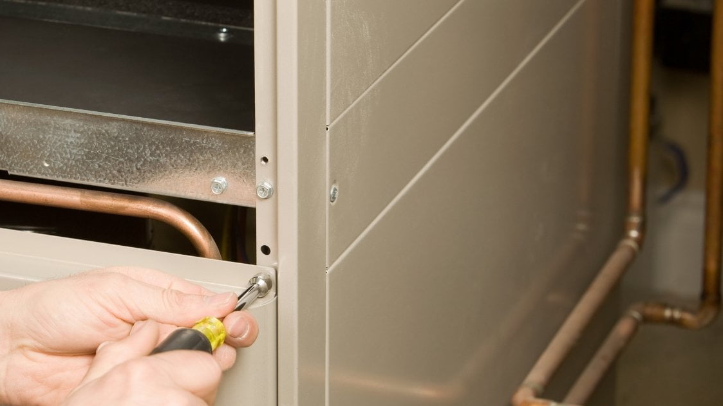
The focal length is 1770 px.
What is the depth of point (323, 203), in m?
1.310
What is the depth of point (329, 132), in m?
1.299
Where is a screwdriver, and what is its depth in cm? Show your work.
Pixel: (212, 324)
Opposite edges: (152, 353), (272, 280)
Size in the image = √((272 - 152)² + (353 - 280)²) = 140 px
Actual size ≈ 10.0 cm
Distance = focal length × actual size / size in the image = 1770 × 10.0 / 140 = 126.4 cm
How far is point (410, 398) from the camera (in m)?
1.552
